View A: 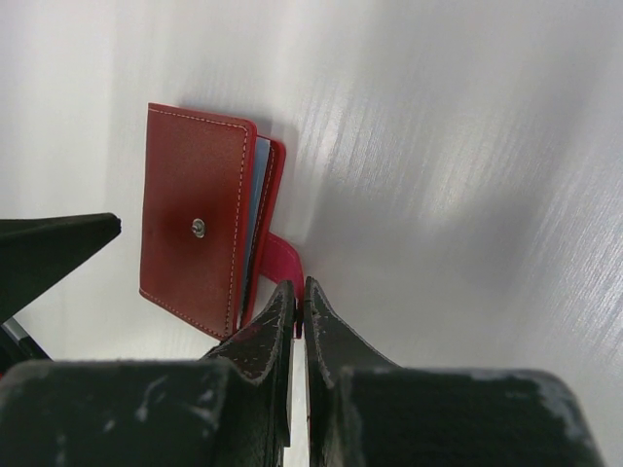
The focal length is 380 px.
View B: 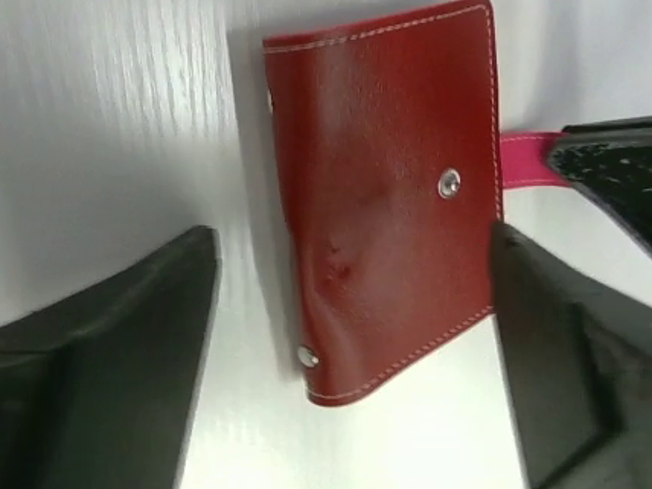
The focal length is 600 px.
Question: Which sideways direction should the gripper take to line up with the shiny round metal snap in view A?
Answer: left

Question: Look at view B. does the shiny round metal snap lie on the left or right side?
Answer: right

